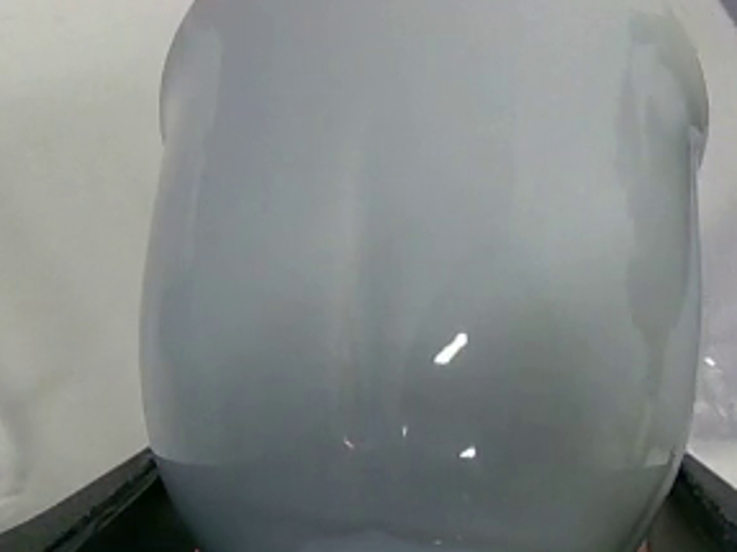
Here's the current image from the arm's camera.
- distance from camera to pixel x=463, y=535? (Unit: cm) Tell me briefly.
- Judging by eye, pixel x=463, y=535 is 10.1 cm from the camera.
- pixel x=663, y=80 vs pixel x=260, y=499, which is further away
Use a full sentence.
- In this photo, of pixel x=663, y=80 and pixel x=260, y=499, the more distant one is pixel x=663, y=80.
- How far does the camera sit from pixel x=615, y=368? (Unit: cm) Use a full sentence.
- Seen from the camera, pixel x=615, y=368 lies at a depth of 10.7 cm.
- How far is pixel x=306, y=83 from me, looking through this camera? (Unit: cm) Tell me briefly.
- Pixel x=306, y=83 appears at a camera distance of 12.2 cm.
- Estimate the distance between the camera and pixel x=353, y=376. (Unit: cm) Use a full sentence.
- From where the picture was taken, pixel x=353, y=376 is about 10.3 cm away.
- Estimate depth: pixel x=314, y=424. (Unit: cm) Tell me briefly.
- Pixel x=314, y=424 sits 10.4 cm from the camera.
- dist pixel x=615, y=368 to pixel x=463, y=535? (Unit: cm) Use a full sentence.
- Measured in 3D, the distance from pixel x=615, y=368 to pixel x=463, y=535 is 2.4 cm.
